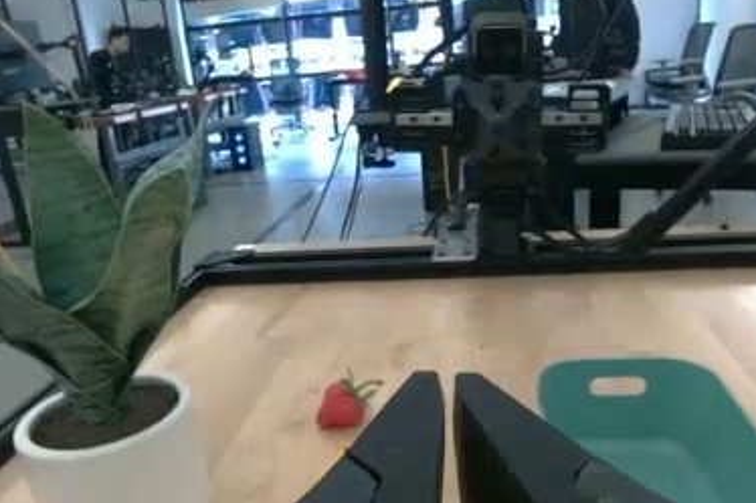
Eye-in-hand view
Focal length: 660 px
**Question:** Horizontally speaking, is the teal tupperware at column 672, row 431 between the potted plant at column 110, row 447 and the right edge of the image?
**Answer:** yes

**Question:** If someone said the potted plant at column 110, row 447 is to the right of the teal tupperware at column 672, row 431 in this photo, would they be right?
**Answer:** no

